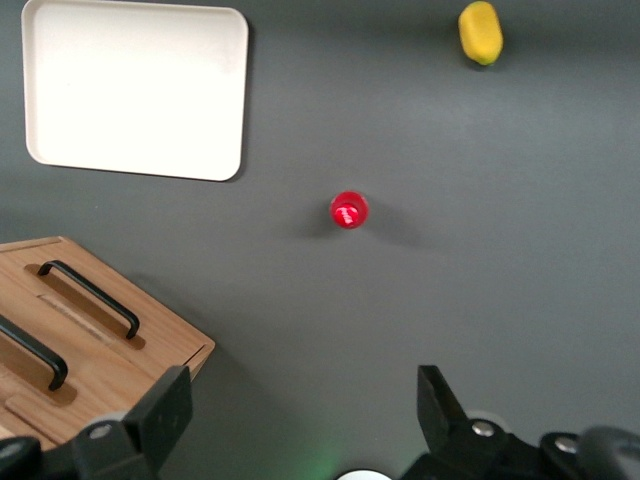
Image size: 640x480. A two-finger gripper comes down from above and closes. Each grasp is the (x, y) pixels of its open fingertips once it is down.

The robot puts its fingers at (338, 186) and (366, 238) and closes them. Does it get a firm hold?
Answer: Yes

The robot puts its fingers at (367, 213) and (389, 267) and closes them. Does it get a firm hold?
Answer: No

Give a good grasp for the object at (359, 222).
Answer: [[341, 194], [360, 233]]

